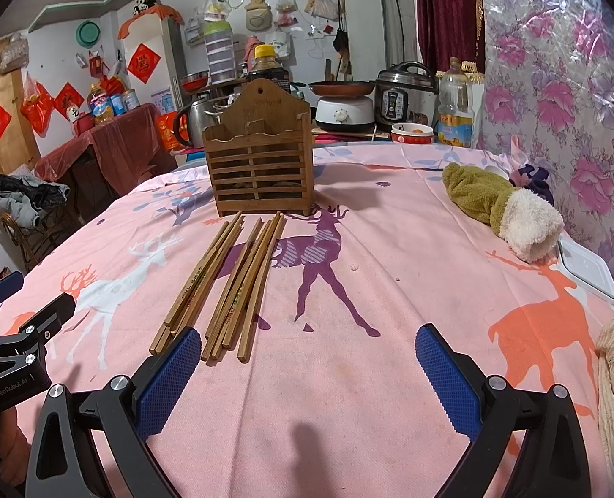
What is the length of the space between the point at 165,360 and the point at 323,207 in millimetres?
323

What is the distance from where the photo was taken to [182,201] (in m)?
0.436

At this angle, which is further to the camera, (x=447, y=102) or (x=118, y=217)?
(x=447, y=102)

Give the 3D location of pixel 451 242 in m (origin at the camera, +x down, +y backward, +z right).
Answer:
(-0.008, -0.265, 0.166)

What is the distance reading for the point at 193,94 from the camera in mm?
1835

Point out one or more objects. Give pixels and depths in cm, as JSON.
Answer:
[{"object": "pink deer-print worktop", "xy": [393, 280], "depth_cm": 22.6}, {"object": "slatted wooden holder", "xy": [262, 170], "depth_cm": 33.9}, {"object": "loose brown wooden chopsticks", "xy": [232, 282], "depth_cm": 24.4}]

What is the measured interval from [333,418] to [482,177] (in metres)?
0.368

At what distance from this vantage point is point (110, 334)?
7.51 inches

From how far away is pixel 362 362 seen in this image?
0.537 ft

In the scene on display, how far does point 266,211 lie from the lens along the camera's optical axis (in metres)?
0.377

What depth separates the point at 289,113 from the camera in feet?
1.124

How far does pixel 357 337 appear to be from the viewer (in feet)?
0.594

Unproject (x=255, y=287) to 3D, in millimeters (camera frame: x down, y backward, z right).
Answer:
(35, -232, -47)

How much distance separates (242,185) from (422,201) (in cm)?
26.4

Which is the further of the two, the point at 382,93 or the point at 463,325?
the point at 382,93

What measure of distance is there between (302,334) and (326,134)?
2.882 feet

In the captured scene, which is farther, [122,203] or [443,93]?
[443,93]

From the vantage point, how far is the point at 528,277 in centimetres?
19.8
